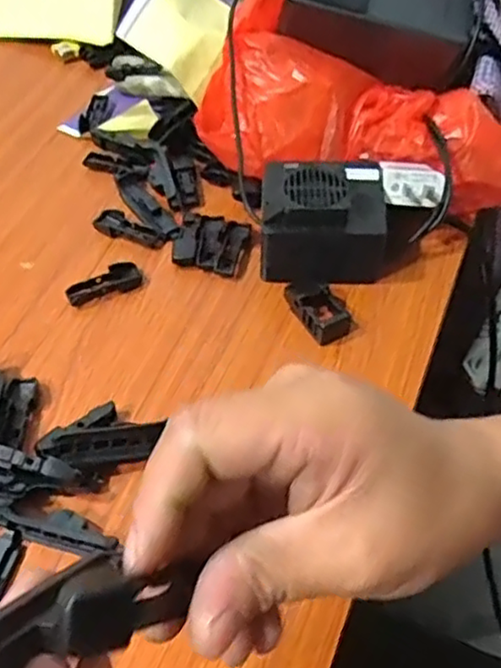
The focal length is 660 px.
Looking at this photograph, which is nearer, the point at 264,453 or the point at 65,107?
the point at 264,453

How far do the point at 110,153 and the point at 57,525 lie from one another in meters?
0.313

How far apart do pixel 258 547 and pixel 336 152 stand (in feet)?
1.208

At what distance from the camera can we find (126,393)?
383 mm

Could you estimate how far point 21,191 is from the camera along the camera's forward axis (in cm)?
51.1

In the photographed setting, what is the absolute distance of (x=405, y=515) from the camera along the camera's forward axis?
172 mm

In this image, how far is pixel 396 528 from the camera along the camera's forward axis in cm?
17.1

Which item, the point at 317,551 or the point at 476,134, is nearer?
the point at 317,551

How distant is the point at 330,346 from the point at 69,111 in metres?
0.321

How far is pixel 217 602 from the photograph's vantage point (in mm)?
159

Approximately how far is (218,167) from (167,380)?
0.618 feet

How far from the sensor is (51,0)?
25.99 inches

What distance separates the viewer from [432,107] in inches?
19.03

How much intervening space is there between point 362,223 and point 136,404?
17.4cm

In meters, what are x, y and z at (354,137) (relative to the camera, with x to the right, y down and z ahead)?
(0.072, -0.136, 0.476)

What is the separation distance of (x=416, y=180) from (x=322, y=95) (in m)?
0.091

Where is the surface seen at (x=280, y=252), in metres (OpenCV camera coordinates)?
(0.018, -0.051, 0.425)

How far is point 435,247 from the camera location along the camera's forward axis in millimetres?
463

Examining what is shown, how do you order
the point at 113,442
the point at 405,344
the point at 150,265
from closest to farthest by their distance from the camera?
the point at 113,442
the point at 405,344
the point at 150,265

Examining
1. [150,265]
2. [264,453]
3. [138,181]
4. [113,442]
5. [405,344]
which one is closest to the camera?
[264,453]

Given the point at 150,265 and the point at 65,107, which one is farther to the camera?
the point at 65,107

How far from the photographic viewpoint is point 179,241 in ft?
1.470

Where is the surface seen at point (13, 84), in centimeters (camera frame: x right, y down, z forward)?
(-21.6, -22.6, 60.2)
